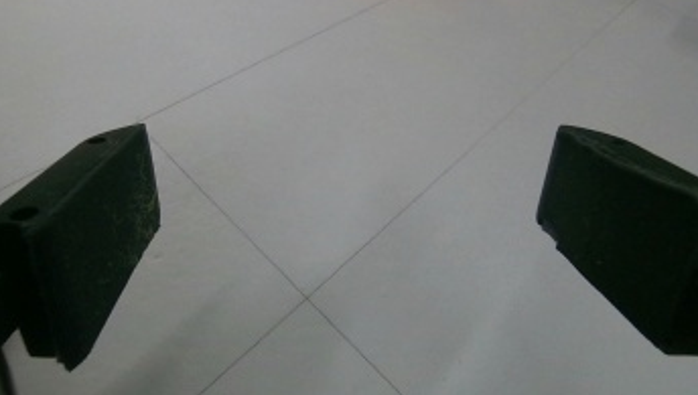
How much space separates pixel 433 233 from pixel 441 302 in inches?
0.97

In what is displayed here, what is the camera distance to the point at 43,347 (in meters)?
0.065

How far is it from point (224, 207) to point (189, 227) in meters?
0.013

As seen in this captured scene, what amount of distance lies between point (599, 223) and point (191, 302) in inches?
3.98

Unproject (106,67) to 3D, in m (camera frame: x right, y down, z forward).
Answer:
(-0.098, -0.052, 0.169)

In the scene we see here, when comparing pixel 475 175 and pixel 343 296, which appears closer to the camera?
pixel 343 296

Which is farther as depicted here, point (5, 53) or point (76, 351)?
point (5, 53)

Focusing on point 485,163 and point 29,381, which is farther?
point 485,163

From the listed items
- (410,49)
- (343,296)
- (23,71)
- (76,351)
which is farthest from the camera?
(410,49)

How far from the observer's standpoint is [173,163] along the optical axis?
14.9 centimetres

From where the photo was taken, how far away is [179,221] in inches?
5.34

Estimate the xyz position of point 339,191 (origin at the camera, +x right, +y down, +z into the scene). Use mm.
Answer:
(-3, -2, 155)

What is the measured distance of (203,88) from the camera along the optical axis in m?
0.172

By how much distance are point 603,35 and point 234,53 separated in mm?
206

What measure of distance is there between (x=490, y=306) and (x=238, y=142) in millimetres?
102

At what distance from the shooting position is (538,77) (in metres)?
0.217

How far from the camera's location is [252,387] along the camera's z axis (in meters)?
0.112

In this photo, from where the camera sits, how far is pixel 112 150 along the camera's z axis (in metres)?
0.076

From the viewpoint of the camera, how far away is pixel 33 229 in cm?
5.7

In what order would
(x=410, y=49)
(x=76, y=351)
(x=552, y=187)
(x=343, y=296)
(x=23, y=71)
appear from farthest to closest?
(x=410, y=49) > (x=23, y=71) > (x=343, y=296) > (x=552, y=187) > (x=76, y=351)

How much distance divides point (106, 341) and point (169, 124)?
0.080m

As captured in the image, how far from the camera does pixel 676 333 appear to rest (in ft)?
0.235

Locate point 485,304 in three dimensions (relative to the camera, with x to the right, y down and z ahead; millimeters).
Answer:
(42, 33, 139)
